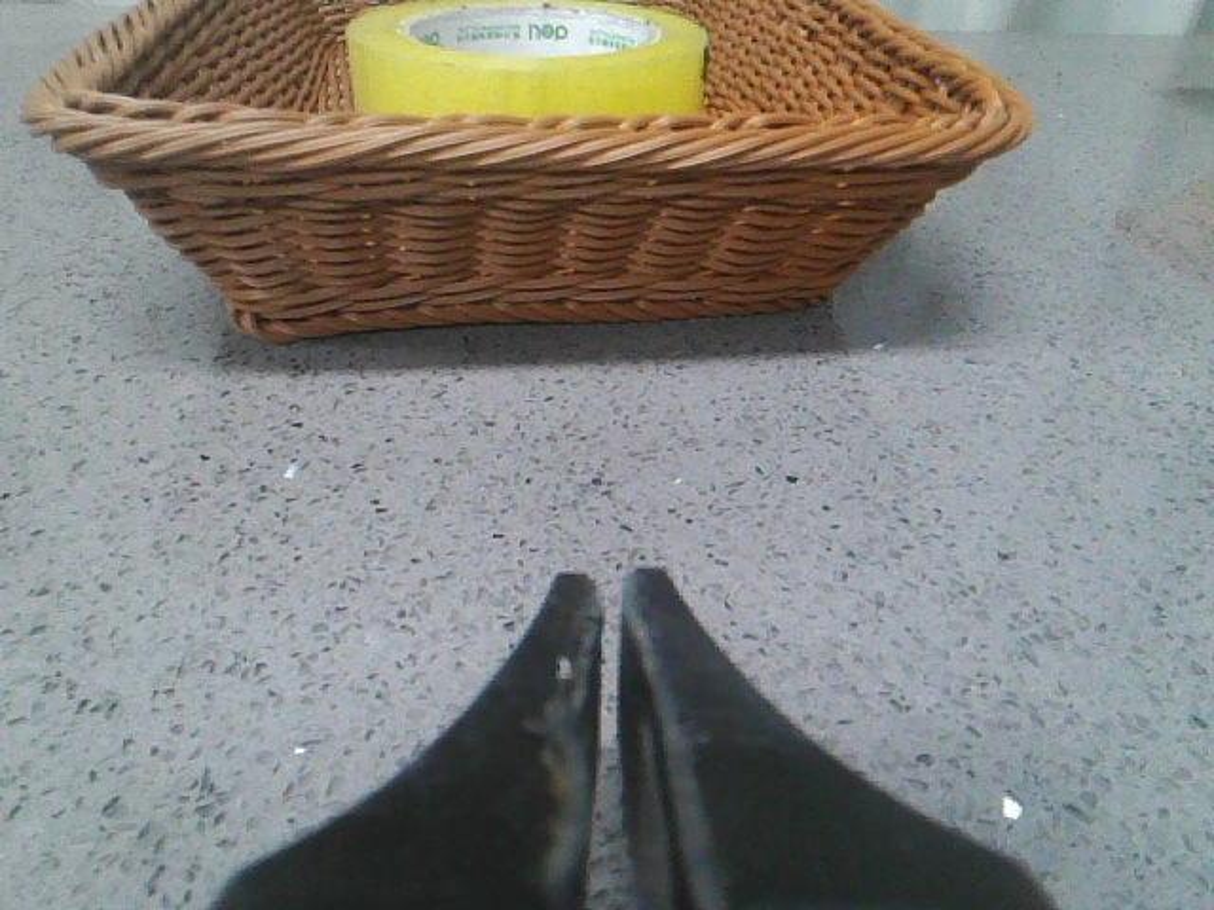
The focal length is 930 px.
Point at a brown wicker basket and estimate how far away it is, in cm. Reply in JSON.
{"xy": [532, 218], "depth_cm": 22.6}
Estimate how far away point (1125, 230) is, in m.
0.346
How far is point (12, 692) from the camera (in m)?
0.158
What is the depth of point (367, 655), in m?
0.168
